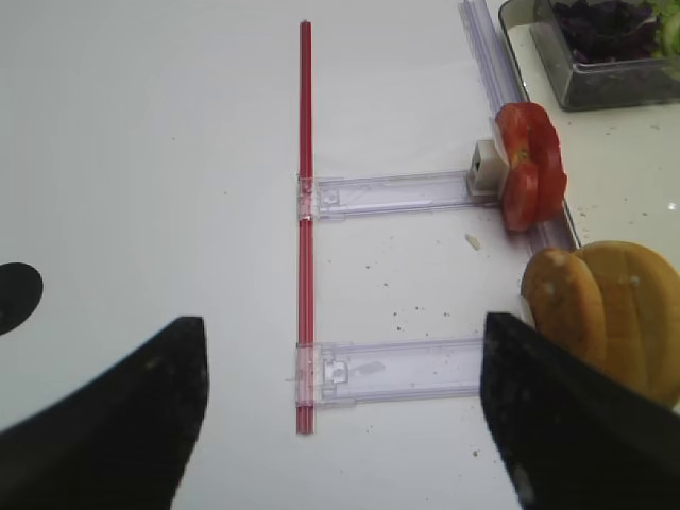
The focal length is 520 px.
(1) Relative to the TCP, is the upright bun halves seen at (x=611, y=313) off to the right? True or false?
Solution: true
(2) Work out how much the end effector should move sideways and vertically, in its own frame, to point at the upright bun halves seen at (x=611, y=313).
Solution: The gripper should go 14.0 cm to the right and 6.9 cm down.
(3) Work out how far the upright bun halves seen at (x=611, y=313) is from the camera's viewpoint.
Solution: Its depth is about 27.1 cm.
